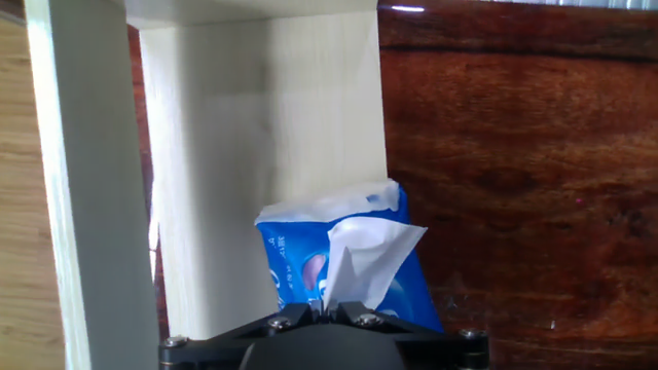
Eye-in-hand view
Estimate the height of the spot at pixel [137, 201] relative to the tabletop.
approx. 12.3 in
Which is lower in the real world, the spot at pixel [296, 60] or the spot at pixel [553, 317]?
the spot at pixel [553, 317]
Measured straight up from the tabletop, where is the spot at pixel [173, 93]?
approx. 10.3 in
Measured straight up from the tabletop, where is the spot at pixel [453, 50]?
approx. 0.0 in
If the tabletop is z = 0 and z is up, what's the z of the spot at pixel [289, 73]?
approx. 10.3 in
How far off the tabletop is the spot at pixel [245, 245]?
approx. 10.2 in
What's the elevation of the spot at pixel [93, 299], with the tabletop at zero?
approx. 14.5 in
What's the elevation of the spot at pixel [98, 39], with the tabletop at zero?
approx. 13.4 in
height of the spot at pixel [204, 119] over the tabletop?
approx. 10.3 in
